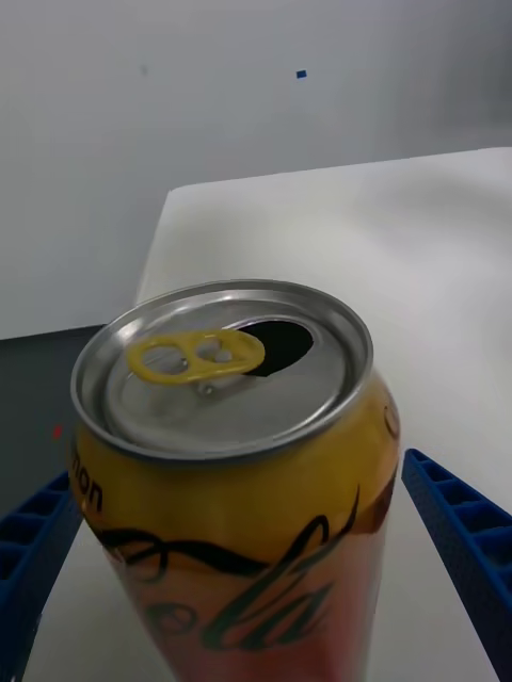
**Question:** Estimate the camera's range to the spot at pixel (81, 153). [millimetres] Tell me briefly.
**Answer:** The spot at pixel (81, 153) lies at roughly 1315 millimetres from the camera.

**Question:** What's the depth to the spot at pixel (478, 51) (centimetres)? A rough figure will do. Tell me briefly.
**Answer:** Relative to the camera, the spot at pixel (478, 51) sits at a depth of 130 centimetres.

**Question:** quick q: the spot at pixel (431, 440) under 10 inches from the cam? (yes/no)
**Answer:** yes

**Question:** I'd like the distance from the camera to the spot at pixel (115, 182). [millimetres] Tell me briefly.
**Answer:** The spot at pixel (115, 182) is at a depth of 1385 millimetres.

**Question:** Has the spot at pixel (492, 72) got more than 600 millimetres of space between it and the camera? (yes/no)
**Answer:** yes

